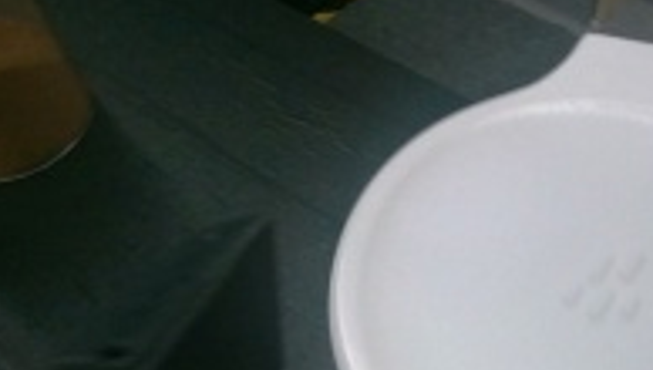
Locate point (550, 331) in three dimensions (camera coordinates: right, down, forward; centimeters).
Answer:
(2.4, 1.6, 7.6)

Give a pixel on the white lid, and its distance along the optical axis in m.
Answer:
(607, 324), 0.075 m

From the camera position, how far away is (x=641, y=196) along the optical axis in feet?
0.272

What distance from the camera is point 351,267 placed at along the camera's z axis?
0.274ft

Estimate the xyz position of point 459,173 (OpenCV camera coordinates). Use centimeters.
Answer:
(1.6, -0.1, 8.9)

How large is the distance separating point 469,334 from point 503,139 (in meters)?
0.027

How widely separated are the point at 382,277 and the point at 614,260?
0.087 ft

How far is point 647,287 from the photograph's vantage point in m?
0.076

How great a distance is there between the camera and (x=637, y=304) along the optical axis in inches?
2.98

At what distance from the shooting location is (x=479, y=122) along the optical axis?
93 mm

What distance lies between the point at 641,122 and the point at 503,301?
0.102 ft

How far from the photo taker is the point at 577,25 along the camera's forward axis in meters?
1.940

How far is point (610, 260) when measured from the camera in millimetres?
79

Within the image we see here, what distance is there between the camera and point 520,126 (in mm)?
91
